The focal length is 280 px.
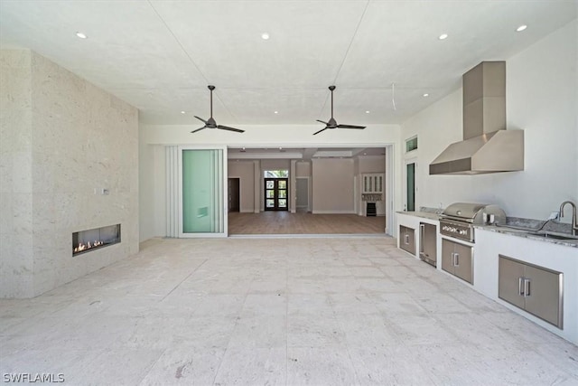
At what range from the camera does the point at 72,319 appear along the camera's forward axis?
2955 mm

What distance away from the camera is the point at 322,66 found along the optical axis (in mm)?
4113

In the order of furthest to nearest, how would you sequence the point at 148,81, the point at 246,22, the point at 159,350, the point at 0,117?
the point at 148,81 → the point at 0,117 → the point at 246,22 → the point at 159,350

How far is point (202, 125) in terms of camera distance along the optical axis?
7766 millimetres

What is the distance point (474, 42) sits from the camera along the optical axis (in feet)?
11.3

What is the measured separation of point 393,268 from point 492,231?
1.74 meters

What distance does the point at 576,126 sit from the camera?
117 inches

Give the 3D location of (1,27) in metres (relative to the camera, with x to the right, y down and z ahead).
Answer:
(-3.19, -1.83, 3.08)

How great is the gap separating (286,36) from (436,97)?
12.1 ft

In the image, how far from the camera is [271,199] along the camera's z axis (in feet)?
57.3

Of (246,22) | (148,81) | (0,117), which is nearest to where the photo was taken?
(246,22)

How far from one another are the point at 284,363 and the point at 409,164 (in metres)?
6.44

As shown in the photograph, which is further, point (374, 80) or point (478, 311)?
point (374, 80)

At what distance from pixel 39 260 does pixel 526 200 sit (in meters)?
6.45

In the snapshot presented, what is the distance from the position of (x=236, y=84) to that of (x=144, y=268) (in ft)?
11.8

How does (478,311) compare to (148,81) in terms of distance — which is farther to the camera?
(148,81)

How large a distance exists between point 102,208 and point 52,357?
3.23 metres

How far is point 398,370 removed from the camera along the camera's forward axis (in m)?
2.09

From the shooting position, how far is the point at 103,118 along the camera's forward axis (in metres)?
5.03

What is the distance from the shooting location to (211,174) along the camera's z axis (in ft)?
26.1

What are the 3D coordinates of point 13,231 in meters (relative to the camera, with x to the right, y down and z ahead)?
(-3.56, 0.50, 3.59)

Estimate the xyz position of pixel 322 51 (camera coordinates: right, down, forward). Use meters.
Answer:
(0.45, -1.86, 3.66)

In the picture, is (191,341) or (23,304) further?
(23,304)
